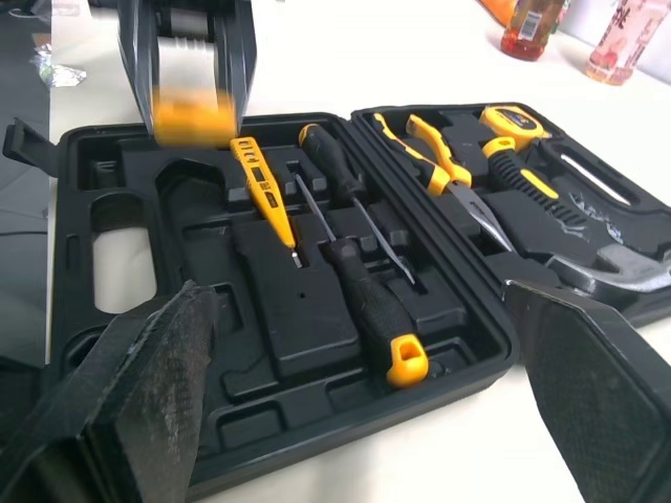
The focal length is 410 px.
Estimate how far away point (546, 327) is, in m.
0.082
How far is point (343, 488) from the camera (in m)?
0.158
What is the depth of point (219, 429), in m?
0.163
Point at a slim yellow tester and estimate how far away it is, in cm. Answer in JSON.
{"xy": [261, 189], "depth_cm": 25.4}
